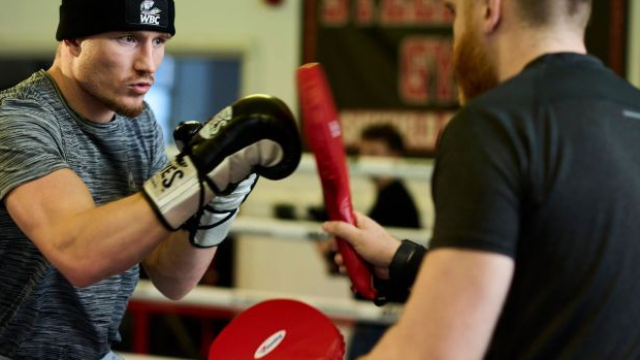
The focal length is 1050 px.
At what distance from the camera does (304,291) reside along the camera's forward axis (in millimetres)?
5305

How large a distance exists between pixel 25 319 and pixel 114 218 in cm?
38

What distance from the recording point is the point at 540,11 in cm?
136

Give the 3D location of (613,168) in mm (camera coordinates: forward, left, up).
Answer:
(1279, -359, 14)

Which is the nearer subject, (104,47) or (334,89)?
(104,47)

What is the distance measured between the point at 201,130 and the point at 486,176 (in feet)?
1.84

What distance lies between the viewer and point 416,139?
5109mm

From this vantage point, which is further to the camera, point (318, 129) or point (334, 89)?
point (334, 89)

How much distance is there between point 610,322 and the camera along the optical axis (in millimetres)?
1286

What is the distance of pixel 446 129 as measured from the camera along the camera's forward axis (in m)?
1.35

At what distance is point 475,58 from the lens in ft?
4.66

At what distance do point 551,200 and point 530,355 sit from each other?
203 mm

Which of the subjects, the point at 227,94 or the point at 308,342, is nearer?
the point at 308,342

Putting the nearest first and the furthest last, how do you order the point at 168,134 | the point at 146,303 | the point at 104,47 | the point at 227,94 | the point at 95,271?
the point at 95,271, the point at 104,47, the point at 146,303, the point at 168,134, the point at 227,94

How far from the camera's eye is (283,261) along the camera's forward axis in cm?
534

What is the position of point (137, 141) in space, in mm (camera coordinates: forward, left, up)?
(1992, 347, 73)

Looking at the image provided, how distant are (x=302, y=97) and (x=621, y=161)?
53 centimetres

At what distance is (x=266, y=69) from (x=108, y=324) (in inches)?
138

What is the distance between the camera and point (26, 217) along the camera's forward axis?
1.61m

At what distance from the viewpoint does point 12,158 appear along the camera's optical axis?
167 centimetres

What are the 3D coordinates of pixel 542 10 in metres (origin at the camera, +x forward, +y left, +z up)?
(1.36, -0.29, 0.22)

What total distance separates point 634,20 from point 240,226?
2.22 metres

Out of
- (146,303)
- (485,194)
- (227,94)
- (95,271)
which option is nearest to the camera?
(485,194)
